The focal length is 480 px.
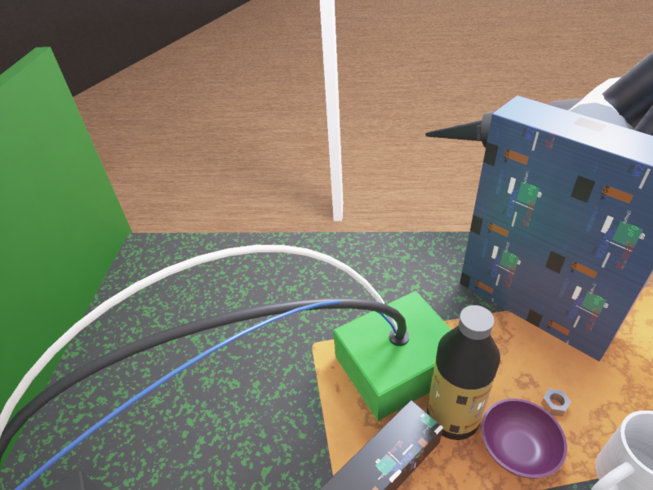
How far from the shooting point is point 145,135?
270.0 cm

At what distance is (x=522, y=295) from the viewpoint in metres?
0.64

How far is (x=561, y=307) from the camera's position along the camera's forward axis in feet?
1.97

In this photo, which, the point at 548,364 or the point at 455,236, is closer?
the point at 548,364

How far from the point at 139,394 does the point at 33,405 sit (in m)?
0.16

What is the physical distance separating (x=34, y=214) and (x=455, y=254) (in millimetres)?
594

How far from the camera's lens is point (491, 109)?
268.8 cm

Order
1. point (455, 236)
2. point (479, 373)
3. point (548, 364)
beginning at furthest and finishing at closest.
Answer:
point (455, 236), point (548, 364), point (479, 373)

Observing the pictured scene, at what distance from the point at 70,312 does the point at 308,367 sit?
13.74 inches

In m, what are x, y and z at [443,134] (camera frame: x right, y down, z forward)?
(0.192, -0.182, 0.791)

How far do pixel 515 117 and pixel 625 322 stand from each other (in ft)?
1.11

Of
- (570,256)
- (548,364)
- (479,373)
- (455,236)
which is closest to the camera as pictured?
(479,373)

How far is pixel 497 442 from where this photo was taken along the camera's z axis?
0.54 m

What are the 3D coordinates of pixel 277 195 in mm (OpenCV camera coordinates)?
(-228, -228, 2223)

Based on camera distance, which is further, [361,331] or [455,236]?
[455,236]

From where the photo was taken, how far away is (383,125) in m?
2.63

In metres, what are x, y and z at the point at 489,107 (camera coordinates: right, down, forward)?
(0.916, -0.774, 2.710)

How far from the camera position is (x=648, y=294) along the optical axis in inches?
26.73

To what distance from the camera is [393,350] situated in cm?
56.4

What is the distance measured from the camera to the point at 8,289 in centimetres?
56.3

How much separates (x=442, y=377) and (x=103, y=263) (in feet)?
1.83

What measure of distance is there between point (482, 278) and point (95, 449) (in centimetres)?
53.5
